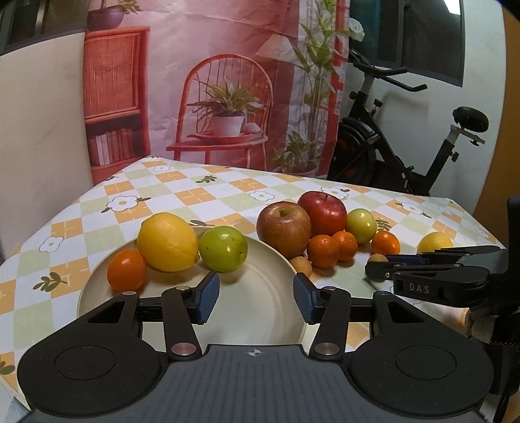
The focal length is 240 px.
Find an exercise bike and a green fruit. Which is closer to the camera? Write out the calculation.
Exercise bike: pixel (354, 163), depth: about 142.3 cm
Green fruit: pixel (223, 247), depth: about 23.7 cm
Compare the depths: 23.7 < 142.3
Closer: green fruit
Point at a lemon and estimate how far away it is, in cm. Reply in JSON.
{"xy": [166, 241], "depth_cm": 22.3}
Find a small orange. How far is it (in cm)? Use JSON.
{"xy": [127, 267], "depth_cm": 20.4}
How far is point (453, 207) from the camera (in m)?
0.524
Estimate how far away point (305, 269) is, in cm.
24.8
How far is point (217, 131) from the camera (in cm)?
93.7
